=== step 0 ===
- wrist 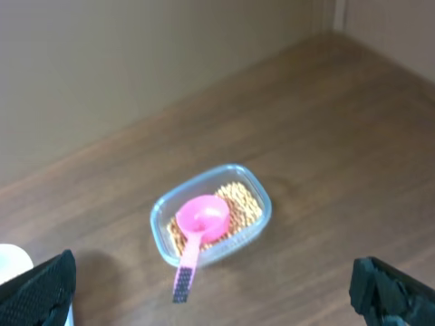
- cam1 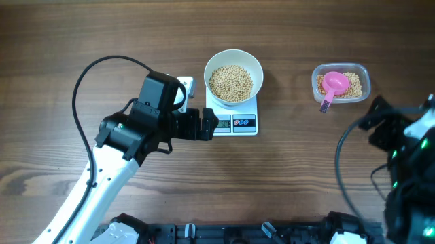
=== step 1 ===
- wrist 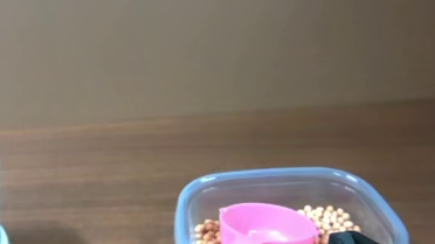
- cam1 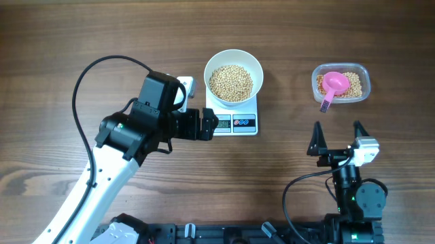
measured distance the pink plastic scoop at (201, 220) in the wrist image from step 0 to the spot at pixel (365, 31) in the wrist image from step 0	55.9 centimeters
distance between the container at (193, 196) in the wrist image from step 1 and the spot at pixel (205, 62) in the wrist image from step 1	31.7 centimeters
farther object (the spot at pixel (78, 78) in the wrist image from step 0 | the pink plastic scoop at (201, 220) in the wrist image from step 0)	the spot at pixel (78, 78) in the wrist image from step 0
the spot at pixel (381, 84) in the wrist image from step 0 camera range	56.8 centimeters
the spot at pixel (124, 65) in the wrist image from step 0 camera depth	57.3 centimeters
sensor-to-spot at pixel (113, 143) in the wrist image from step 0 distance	64.1 centimeters
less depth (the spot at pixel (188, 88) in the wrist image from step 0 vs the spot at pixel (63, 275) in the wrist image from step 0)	the spot at pixel (63, 275) in the wrist image from step 0
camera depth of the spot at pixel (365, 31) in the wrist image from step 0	64.7 centimeters
